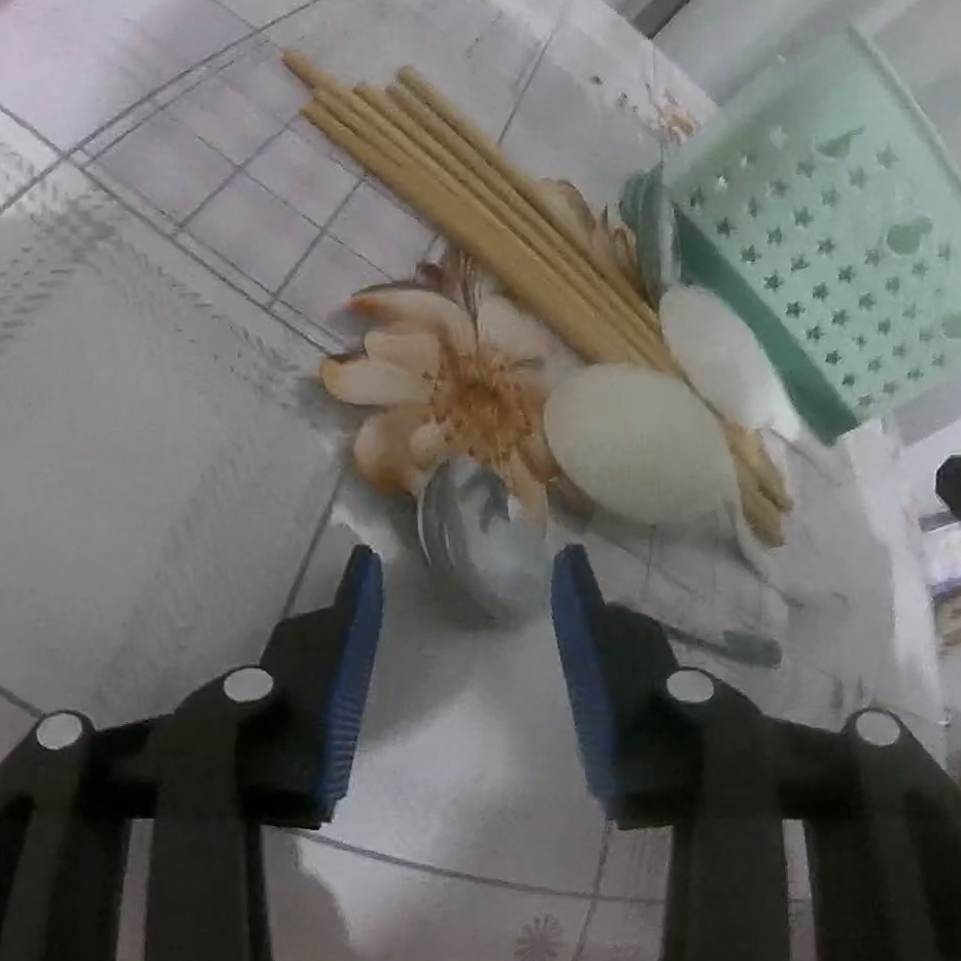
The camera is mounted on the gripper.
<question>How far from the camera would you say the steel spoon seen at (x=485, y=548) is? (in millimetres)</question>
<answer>131</answer>
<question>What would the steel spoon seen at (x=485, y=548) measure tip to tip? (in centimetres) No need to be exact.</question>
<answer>4</answer>
